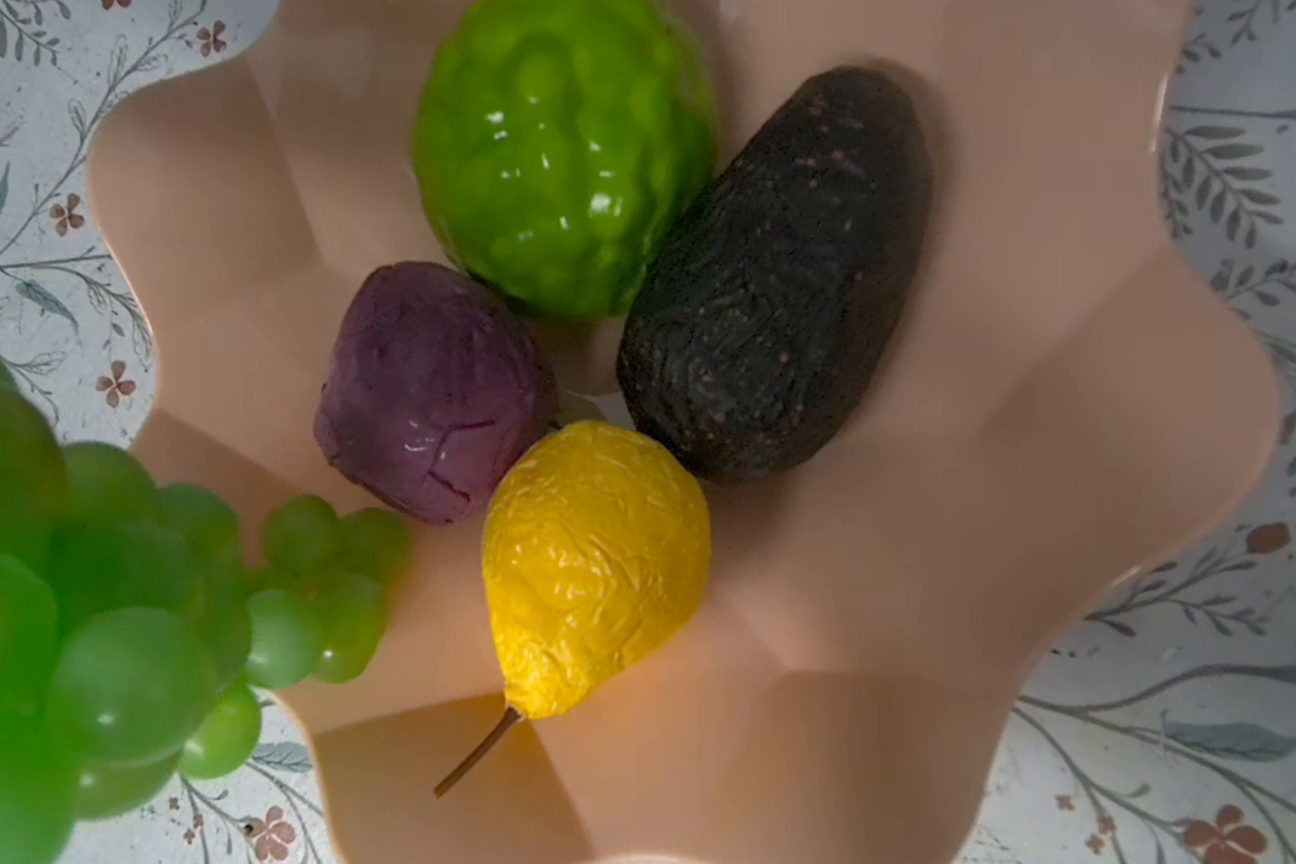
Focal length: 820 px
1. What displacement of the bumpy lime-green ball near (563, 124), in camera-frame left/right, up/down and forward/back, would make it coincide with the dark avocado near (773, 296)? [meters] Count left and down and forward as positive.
[-0.043, 0.032, 0.002]
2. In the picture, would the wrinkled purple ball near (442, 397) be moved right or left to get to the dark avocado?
right
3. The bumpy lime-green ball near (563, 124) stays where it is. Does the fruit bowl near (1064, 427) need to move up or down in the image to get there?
up
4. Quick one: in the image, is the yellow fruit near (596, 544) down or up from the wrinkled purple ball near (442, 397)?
down
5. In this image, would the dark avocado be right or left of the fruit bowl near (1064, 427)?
left
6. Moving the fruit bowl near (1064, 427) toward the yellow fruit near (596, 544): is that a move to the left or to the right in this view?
left
